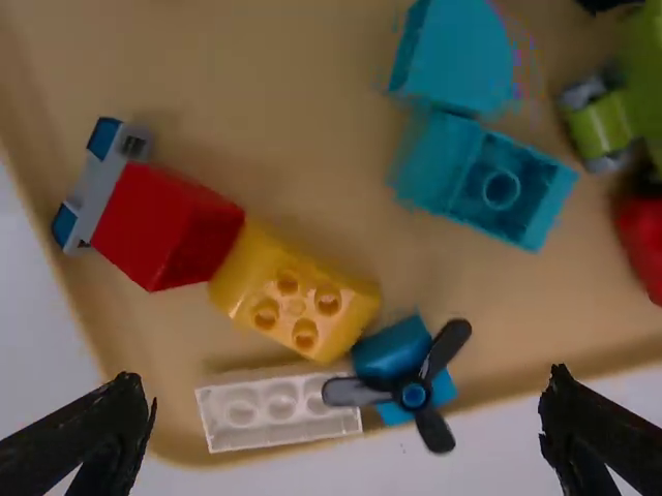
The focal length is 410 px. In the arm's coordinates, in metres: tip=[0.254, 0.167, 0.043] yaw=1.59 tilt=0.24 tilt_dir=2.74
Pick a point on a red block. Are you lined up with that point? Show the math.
Red block: pixel (167, 228)
Going straight down, the gripper lands at: (326, 311)
Offset right in the picture: about -0.050 m
Offset up in the picture: about 0.034 m
Picture right, in the arm's axes = (cos(yaw), sin(yaw)) = (cos(1.59), sin(1.59)) = (-0.019, 1.000)
Picture up, in the arm's axes = (-sin(yaw), cos(yaw)) = (-1.000, -0.019)
Move = offset right * picture right + offset up * picture up = -0.050 * (-0.019, 1.000) + 0.034 * (-1.000, -0.019) = (-0.033, -0.051) m
New position = tip + move = (0.254, 0.167) + (-0.033, -0.051) = (0.221, 0.116) m
Length of the move = sqrt((-0.033)^2 + (-0.051)^2) = 0.061 m
Lined up (within 0.02 m)? 0.061 >= 0.02, so no
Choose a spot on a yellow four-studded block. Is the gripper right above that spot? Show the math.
Yellow four-studded block: pixel (295, 300)
Going straight down, the gripper lands at: (326, 311)
Offset right in the picture: about -0.012 m
Offset up in the picture: about 0.004 m
Picture right, in the arm's axes = (cos(yaw), sin(yaw)) = (cos(1.59), sin(1.59)) = (-0.019, 1.000)
Picture up, in the arm's axes = (-sin(yaw), cos(yaw)) = (-1.000, -0.019)
Move = offset right * picture right + offset up * picture up = -0.012 * (-0.019, 1.000) + 0.004 * (-1.000, -0.019) = (-0.004, -0.012) m
New position = tip + move = (0.254, 0.167) + (-0.004, -0.012) = (0.250, 0.155) m
Length of the move = sqrt((-0.004)^2 + (-0.012)^2) = 0.013 m
Lined up (within 0.02 m)? 0.013 < 0.02, so yes
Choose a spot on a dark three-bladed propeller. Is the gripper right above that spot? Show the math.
Dark three-bladed propeller: pixel (413, 393)
Going straight down, the gripper lands at: (326, 311)
Offset right in the picture: about 0.031 m
Offset up in the picture: about -0.033 m
Picture right, in the arm's axes = (cos(yaw), sin(yaw)) = (cos(1.59), sin(1.59)) = (-0.019, 1.000)
Picture up, in the arm's axes = (-sin(yaw), cos(yaw)) = (-1.000, -0.019)
Move = offset right * picture right + offset up * picture up = 0.031 * (-0.019, 1.000) + (-0.033) * (-1.000, -0.019) = (0.032, 0.032) m
New position = tip + move = (0.254, 0.167) + (0.032, 0.032) = (0.286, 0.199) m
Length of the move = sqrt(0.032^2 + 0.032^2) = 0.045 m
Lined up (within 0.02 m)? 0.045 >= 0.02, so no
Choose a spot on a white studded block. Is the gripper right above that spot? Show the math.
White studded block: pixel (274, 412)
Going straight down, the gripper lands at: (326, 311)
Offset right in the picture: about -0.023 m
Offset up in the picture: about -0.051 m
Picture right, in the arm's axes = (cos(yaw), sin(yaw)) = (cos(1.59), sin(1.59)) = (-0.019, 1.000)
Picture up, in the arm's axes = (-sin(yaw), cos(yaw)) = (-1.000, -0.019)
Move = offset right * picture right + offset up * picture up = -0.023 * (-0.019, 1.000) + (-0.051) * (-1.000, -0.019) = (0.051, -0.022) m
New position = tip + move = (0.254, 0.167) + (0.051, -0.022) = (0.305, 0.145) m
Length of the move = sqrt(0.051^2 + (-0.022)^2) = 0.056 m
Lined up (within 0.02 m)? 0.056 >= 0.02, so no
